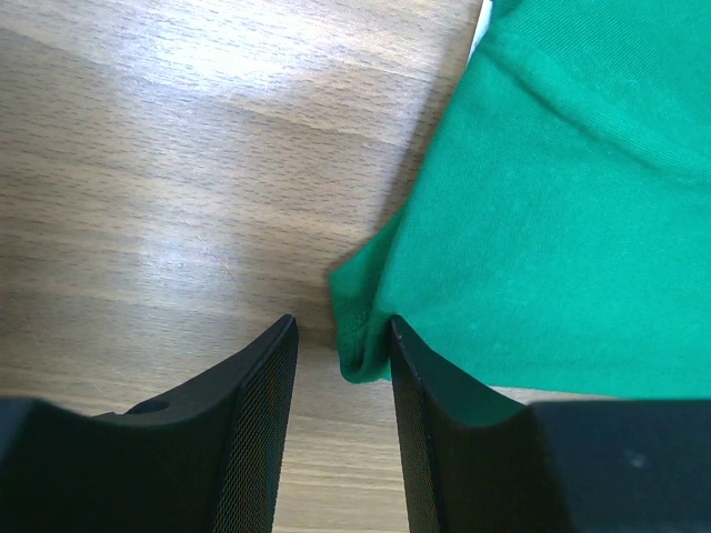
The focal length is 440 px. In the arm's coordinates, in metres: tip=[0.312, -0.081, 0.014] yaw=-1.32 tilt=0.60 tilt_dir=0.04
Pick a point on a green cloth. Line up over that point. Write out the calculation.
Green cloth: at (544, 255)
Where the gripper would land: (340, 316)
Gap right in the image ≈ 0.074 m
Gap up in the image ≈ 0.018 m
Image right, in the arm's axes = (cos(yaw), sin(yaw)) = (cos(-1.32), sin(-1.32)) = (0.248, -0.969)
Image up, in the arm's axes = (-sin(yaw), cos(yaw)) = (0.969, 0.248)
Move = gap right · image right + gap up · image up = 0.074 · (0.248, -0.969) + 0.018 · (0.969, 0.248) = (0.036, -0.067) m
Target = tip + move = (0.312, -0.081) + (0.036, -0.067) = (0.348, -0.148) m
Distance to move = √(0.036² + (-0.067)²) = 0.076 m
Lined up before moving (within 0.02 m)? 0.076 ≥ 0.02, so no
